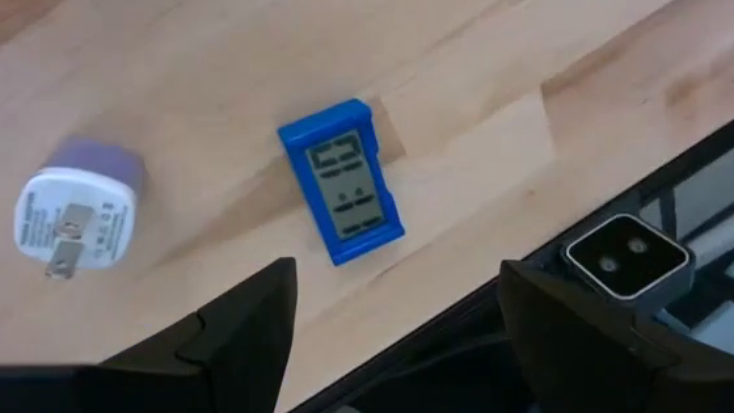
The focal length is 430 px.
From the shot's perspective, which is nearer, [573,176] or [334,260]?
[334,260]

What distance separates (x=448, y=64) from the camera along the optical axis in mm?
179

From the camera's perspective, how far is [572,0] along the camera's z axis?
0.610 ft

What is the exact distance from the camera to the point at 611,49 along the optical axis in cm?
20.6

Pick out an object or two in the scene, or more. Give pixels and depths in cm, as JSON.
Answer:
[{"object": "purple-and-white plug", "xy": [76, 210], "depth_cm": 11.7}, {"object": "flat blue block", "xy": [342, 197], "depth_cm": 17.0}]

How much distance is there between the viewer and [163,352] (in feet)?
0.192

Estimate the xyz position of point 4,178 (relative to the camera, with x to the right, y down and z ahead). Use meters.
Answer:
(-0.122, -0.009, 0.138)

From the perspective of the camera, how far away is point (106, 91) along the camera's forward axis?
0.453 feet

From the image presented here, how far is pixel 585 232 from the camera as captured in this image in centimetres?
23.7

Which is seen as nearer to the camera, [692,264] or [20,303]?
[20,303]

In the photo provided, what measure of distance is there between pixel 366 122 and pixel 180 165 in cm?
7.2

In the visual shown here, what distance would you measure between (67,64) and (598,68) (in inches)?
8.76

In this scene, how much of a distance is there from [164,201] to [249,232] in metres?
0.037

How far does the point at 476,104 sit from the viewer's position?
193 millimetres

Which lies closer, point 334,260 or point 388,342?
point 334,260

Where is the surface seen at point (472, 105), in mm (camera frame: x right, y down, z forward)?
(47, -45, 192)

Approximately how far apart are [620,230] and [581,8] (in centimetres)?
11.3

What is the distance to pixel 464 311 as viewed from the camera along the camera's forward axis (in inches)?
9.98
